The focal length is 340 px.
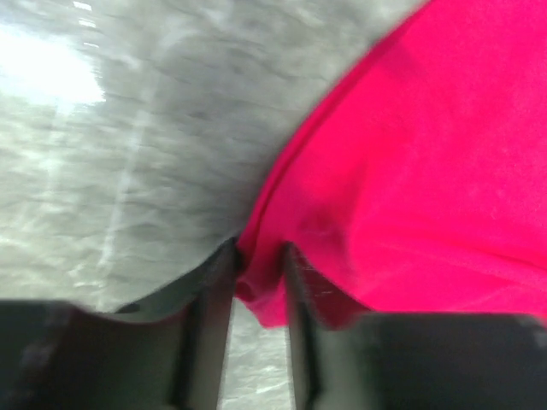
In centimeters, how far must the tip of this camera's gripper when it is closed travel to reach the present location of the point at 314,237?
2.7

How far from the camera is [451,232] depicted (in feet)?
0.581

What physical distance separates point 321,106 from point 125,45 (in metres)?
0.069

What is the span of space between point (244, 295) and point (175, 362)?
10.0 centimetres

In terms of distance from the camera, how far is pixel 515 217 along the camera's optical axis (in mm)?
186

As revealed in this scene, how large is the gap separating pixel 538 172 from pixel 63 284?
0.774 feet

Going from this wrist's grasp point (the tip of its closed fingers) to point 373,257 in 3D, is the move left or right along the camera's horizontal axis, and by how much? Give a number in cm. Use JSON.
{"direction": "right", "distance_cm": 5.7}

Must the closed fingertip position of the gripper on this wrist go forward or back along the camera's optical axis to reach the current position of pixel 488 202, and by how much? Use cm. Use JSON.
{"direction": "forward", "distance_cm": 2.6}

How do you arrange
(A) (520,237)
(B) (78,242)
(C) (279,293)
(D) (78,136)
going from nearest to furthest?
1. (D) (78,136)
2. (B) (78,242)
3. (C) (279,293)
4. (A) (520,237)

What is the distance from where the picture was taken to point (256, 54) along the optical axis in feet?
0.361

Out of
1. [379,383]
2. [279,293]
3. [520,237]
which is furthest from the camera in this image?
[520,237]

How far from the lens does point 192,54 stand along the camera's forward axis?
0.345ft

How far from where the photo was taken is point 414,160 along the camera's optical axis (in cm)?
14.8

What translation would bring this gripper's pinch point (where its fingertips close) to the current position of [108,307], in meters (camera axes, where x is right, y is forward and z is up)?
(-0.069, 0.002, -0.028)

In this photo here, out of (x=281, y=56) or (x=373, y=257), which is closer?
(x=281, y=56)

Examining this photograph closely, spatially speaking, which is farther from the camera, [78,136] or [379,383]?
[78,136]

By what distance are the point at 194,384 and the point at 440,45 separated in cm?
13.8

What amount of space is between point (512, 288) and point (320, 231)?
0.147 metres

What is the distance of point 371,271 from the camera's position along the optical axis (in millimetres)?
173

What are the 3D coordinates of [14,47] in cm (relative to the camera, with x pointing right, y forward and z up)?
(-7.2, 9.2, 4.4)

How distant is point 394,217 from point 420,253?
2.9 centimetres

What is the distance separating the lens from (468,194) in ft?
0.554

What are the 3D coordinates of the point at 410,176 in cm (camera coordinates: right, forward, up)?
(6.3, 15.2, 1.4)

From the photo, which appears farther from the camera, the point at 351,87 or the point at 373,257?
the point at 373,257

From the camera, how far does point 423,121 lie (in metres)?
0.139

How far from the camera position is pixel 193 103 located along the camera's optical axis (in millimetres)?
113

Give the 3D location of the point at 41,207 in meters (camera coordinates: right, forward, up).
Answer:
(-0.082, 0.118, 0.000)
